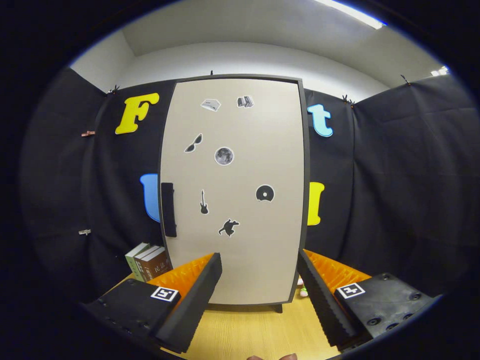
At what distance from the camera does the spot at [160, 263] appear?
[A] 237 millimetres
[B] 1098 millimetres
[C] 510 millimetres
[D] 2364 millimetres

C

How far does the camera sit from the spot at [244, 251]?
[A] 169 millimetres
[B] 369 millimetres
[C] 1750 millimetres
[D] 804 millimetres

B

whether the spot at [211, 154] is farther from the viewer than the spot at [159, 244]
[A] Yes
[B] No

B

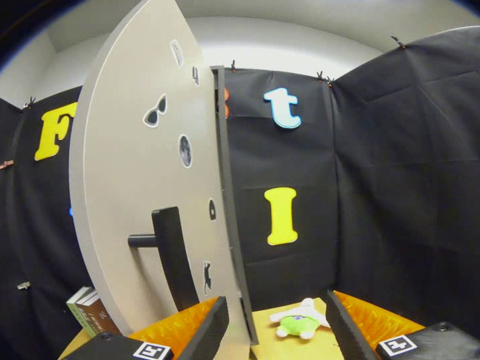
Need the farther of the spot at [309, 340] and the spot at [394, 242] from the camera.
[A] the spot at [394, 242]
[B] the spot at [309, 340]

A

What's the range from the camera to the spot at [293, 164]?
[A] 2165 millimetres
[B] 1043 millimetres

B

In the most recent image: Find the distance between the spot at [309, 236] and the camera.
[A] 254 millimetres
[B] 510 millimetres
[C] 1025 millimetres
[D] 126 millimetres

C

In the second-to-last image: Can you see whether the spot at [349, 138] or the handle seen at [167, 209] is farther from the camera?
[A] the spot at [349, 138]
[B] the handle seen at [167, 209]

A

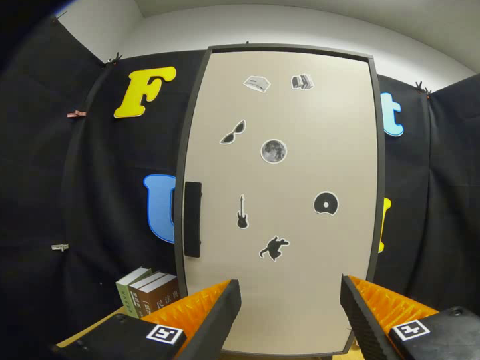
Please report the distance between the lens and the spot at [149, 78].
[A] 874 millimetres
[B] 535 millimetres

A

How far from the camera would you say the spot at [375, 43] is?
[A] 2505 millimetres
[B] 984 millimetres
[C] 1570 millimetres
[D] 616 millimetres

B

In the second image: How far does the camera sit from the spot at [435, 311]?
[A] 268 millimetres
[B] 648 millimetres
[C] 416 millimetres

C

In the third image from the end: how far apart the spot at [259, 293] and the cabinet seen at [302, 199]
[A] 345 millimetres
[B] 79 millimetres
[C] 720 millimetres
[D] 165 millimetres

A

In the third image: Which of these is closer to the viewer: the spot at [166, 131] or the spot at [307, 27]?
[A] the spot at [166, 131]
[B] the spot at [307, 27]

A

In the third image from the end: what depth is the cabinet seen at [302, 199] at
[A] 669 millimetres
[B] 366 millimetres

B

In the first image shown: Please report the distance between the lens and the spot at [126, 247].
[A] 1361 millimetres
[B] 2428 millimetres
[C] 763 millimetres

C

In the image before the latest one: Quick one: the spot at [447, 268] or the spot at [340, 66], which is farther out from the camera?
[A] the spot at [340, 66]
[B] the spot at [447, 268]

A

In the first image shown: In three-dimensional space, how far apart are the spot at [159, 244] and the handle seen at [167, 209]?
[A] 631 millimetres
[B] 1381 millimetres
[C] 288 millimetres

A

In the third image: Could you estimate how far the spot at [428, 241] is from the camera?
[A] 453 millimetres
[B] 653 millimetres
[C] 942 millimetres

B

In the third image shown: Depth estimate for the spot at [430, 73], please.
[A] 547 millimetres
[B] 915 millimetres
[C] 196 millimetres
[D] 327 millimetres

B

